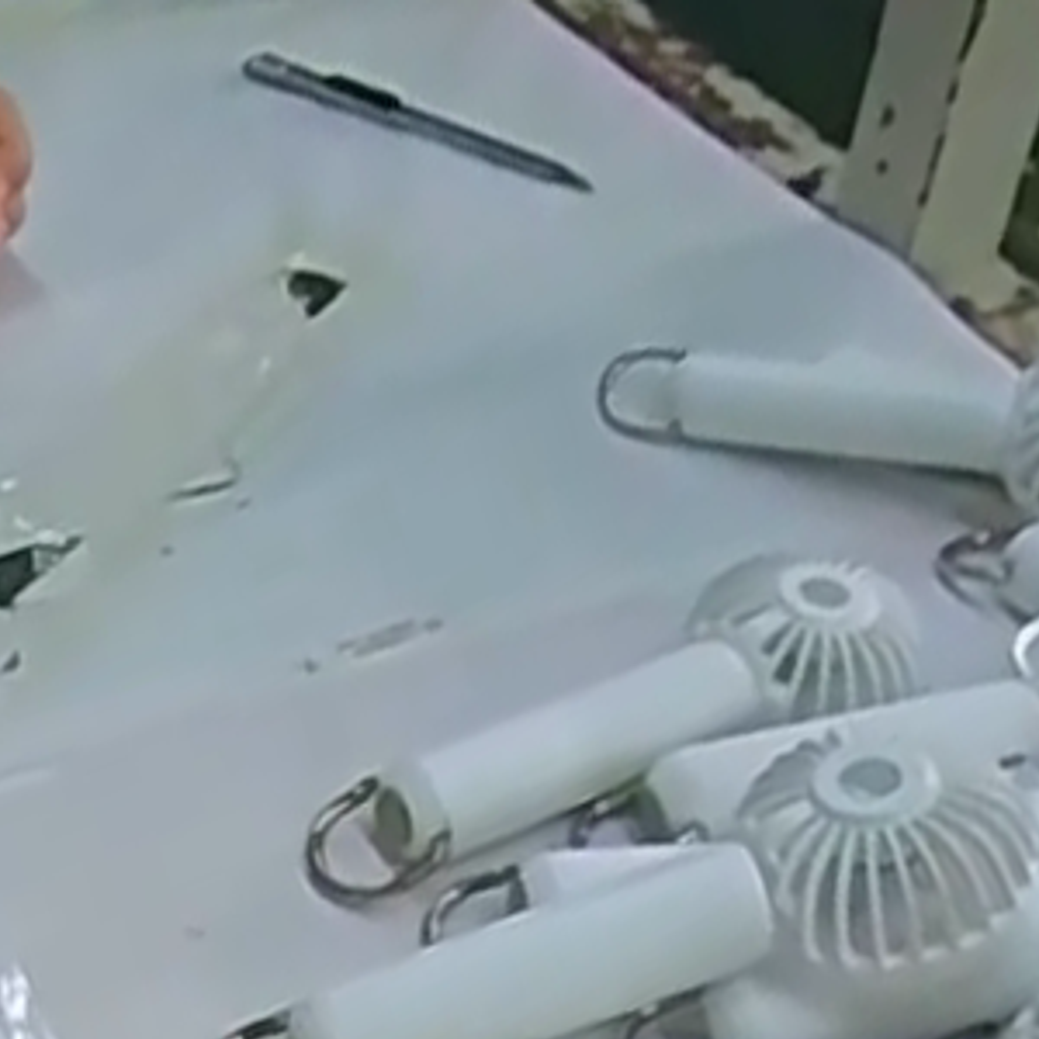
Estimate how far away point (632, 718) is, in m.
0.50
